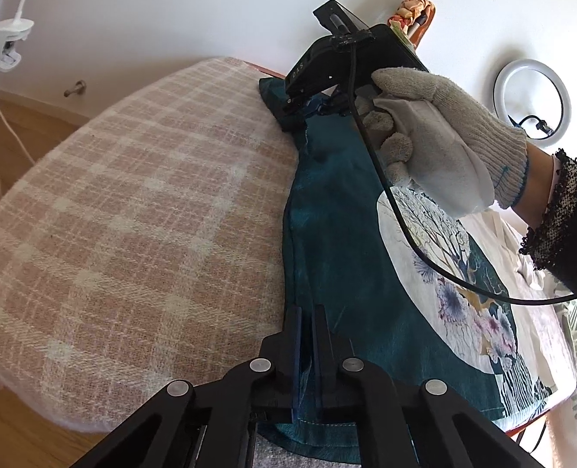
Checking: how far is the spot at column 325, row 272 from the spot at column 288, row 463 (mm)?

Approximately 116 millimeters

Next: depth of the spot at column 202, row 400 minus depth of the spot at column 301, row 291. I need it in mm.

Approximately -87 millimeters

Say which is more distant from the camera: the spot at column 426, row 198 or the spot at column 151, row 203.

The spot at column 426, row 198

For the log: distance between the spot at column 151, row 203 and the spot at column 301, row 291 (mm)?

Approximately 107 millimeters

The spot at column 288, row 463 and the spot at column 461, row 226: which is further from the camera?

The spot at column 461, row 226

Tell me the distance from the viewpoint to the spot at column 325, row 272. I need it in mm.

Approximately 168 millimeters

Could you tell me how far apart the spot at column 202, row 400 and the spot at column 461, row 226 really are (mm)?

Approximately 446 millimeters

